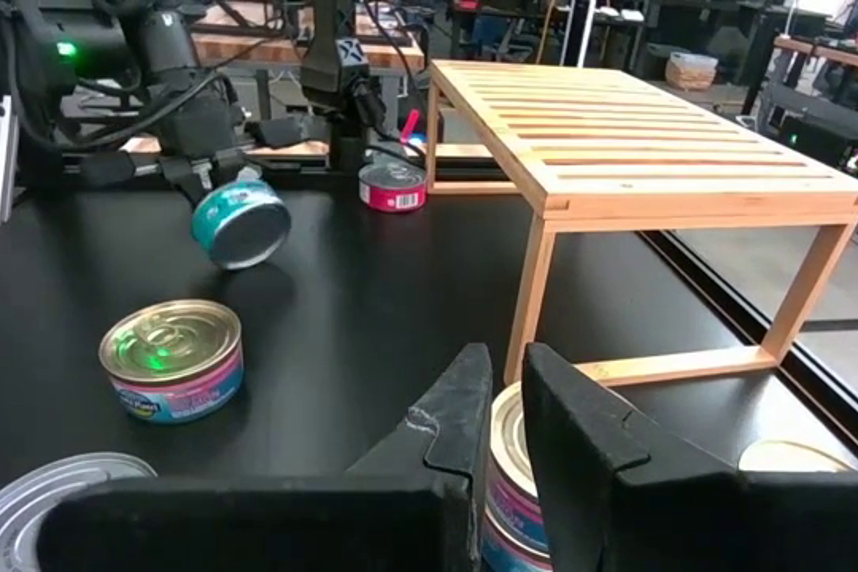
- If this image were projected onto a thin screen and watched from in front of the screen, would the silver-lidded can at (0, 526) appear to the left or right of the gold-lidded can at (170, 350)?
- left
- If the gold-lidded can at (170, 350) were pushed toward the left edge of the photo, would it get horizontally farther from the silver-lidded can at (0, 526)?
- no
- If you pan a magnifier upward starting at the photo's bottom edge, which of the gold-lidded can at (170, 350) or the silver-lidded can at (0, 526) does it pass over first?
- the silver-lidded can
